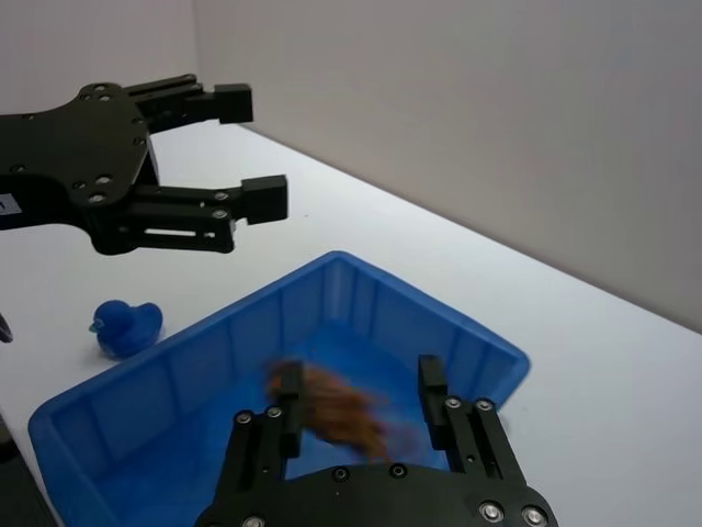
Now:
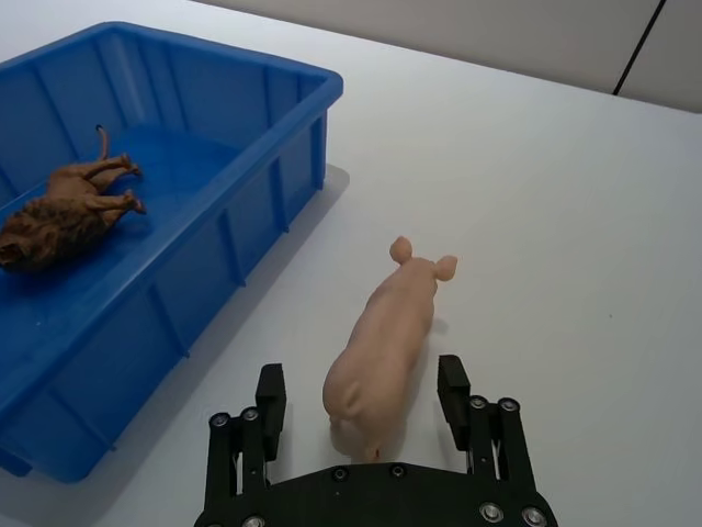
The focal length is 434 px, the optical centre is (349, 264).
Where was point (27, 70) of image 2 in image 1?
[276, 293]
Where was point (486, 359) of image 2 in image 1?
out of view
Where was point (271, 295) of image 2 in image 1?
out of view
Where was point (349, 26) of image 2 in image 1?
[515, 240]
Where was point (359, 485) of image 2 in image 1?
on the gripper
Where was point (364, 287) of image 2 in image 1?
out of view
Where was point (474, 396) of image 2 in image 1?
on the gripper
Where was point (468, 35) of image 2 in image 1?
[636, 279]
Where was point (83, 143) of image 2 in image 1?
[290, 338]
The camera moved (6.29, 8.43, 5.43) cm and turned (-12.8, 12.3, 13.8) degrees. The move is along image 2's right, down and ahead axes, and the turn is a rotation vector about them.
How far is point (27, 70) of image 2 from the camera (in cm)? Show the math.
Match in image 1: (276, 293)
Lens distortion: small
Corrected for the turn = (276, 293) rotated by (12.8, -12.3, -13.8) degrees = (173, 224)
Shift in y = 224 - 70 = 154 px
Pixels from centre = 224 - 264 = -40 px
Depth = (focal length * move down - pixels from centre * move ahead) / shift = (434 * 8.43 - (-40) * 5.43) / 154 = (3658.62 - (-217.2)) / 154 = 3875.82 / 154 = 25.2 cm
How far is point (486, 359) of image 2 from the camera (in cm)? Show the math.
Match in image 1: out of view, so can't triangulate
Depth by eye: about 21.1 cm
